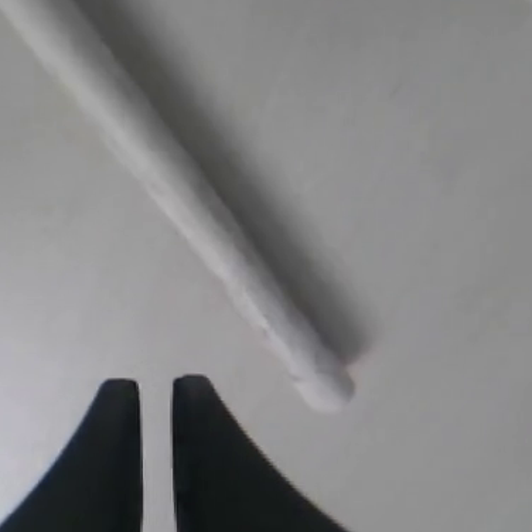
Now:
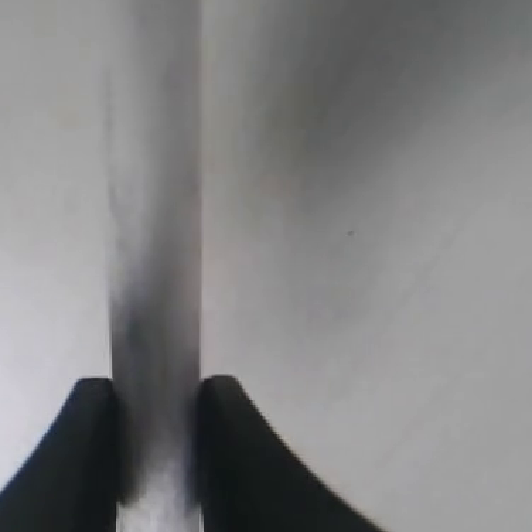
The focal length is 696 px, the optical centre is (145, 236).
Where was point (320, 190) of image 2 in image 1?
[257, 176]
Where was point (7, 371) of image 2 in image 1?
[28, 354]
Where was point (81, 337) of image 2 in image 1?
[85, 318]
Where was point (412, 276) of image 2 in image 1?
[338, 237]
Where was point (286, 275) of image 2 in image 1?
[241, 247]
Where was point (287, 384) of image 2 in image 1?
[255, 338]
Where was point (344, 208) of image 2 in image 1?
[277, 188]
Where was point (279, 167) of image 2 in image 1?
[223, 162]
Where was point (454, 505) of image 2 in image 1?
[407, 427]
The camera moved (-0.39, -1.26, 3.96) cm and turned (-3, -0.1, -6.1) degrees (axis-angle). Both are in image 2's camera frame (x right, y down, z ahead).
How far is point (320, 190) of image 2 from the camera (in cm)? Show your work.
In image 1: (257, 176)
Lens distortion: small
Corrected for the turn = (257, 176) rotated by (3, 0.1, 6.1) degrees = (267, 152)
Disparity in x = 267 - 320 = -53 px
Pixels from centre = 267 - 145 = 122 px
Depth = (focal length × move right - pixels from centre × move ahead) / disparity = (696 × (-0.39) - 122 × 3.96) / (-53) = (-271.44 - 483.12) / (-53) = -754.56 / (-53) = 14.2 cm
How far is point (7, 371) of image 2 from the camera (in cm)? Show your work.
In image 1: (28, 354)
Lens distortion: small
Corrected for the turn = (28, 354) rotated by (3, 0.1, 6.1) degrees = (20, 304)
Disparity in y = 304 - 371 = -67 px
Pixels from centre = 304 - 236 = 68 px
Depth = (focal length × move down - pixels from centre × move ahead) / disparity = (696 × (-1.26) - 68 × 3.96) / (-67) = (-876.96 - 269.28) / (-67) = -1146.24 / (-67) = 17.1 cm
